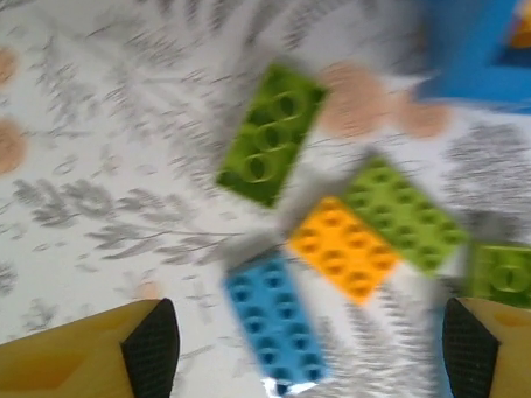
> Would rotating the camera to the left push the light green brick at (503, 270) further from the centre of view?
yes
> Fill the blank with right or left so the sentence is incorrect for the camera view: 'The gripper is not to the ___ of the light green brick at (503, 270).'
left
